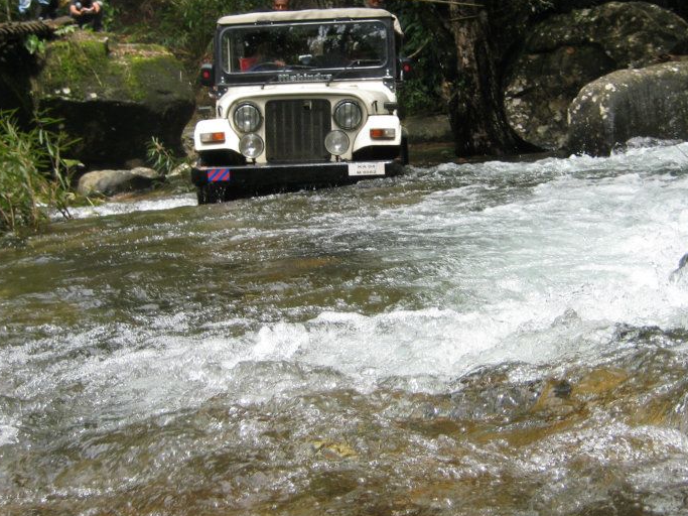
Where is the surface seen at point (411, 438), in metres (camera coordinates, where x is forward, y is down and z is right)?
(2.88, 0.52, 0.20)

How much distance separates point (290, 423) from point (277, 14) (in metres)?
6.57

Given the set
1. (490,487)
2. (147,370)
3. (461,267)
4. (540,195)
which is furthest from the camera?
(540,195)

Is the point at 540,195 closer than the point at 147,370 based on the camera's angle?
No

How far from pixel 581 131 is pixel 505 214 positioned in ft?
12.5

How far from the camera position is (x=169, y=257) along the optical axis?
5.92 m

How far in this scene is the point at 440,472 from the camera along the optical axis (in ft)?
8.71

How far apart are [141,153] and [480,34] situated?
478 centimetres

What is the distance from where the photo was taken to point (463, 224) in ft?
20.7

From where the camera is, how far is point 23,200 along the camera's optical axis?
7275 mm

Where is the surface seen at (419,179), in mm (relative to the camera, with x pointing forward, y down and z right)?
(8654, -687, 665)

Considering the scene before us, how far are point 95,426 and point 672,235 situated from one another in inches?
129

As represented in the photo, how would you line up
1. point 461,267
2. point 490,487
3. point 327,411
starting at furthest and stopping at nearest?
point 461,267
point 327,411
point 490,487

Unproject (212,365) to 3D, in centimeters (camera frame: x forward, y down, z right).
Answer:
(369, 40, -49)

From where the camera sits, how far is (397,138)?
8.42 meters

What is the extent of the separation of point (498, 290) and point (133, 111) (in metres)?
9.28

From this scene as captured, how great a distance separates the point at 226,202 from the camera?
847 cm

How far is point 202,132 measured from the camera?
8457 mm

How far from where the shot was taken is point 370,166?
8391 mm

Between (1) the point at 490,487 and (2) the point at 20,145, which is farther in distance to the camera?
(2) the point at 20,145

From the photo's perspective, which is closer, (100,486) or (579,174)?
(100,486)

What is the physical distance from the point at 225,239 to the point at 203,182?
214cm

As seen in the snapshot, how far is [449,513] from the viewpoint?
7.87 feet
